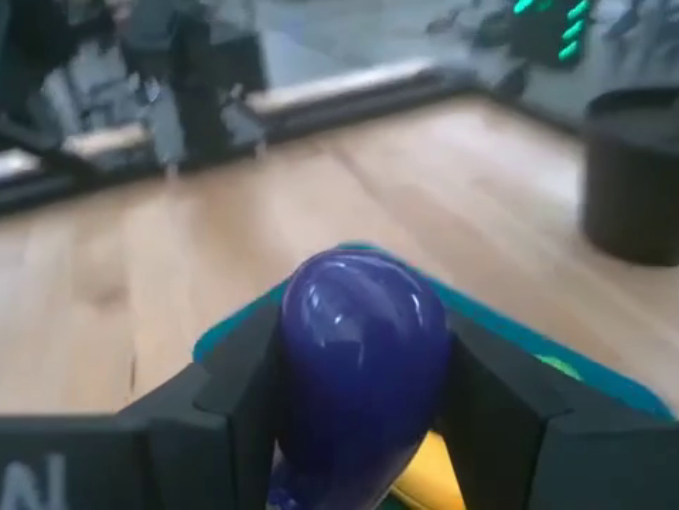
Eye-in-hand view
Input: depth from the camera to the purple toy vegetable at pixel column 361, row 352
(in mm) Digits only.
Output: 81
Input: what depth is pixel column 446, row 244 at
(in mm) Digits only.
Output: 403
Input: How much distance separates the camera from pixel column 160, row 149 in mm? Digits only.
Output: 546
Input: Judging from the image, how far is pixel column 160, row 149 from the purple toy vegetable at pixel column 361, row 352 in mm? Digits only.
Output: 535
